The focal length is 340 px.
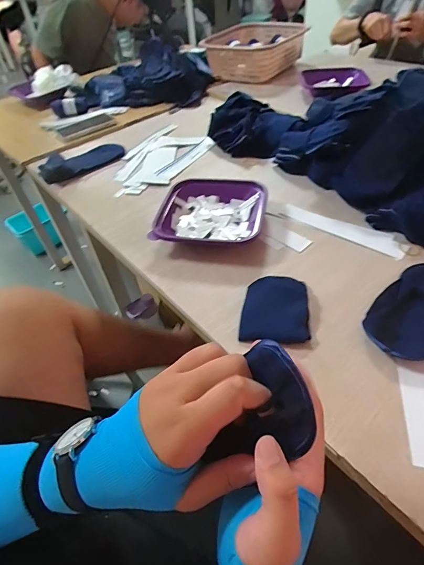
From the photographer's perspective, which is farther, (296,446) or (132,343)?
(132,343)

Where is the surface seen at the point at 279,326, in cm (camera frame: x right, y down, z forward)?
(8.8, 5.7, 44.4)

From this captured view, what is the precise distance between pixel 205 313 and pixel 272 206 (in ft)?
0.897

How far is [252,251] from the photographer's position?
0.556 metres

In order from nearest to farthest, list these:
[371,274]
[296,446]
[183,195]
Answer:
[296,446], [371,274], [183,195]

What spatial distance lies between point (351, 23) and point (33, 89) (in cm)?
129.6

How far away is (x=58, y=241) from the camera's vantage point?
6.891 ft

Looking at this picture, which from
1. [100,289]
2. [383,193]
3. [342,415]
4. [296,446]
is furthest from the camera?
[100,289]

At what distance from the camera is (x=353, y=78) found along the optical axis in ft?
3.331

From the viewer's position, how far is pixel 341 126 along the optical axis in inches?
24.03

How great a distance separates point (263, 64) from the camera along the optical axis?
1084mm

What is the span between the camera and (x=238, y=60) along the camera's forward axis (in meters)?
1.048

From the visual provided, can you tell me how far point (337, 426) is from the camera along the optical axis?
1.194 feet

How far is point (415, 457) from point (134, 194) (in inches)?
26.08

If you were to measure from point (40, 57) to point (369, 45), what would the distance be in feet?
5.374

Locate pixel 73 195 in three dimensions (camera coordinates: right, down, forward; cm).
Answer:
(-31.8, -20.0, 78.7)

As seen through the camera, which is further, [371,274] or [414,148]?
[414,148]

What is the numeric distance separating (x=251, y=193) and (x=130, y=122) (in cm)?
60.6

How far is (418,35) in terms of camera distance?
112.4cm

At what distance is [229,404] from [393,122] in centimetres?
60.4

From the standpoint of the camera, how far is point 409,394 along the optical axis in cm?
37.9

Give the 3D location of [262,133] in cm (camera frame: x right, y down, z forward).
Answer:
(11.4, -33.6, 77.4)
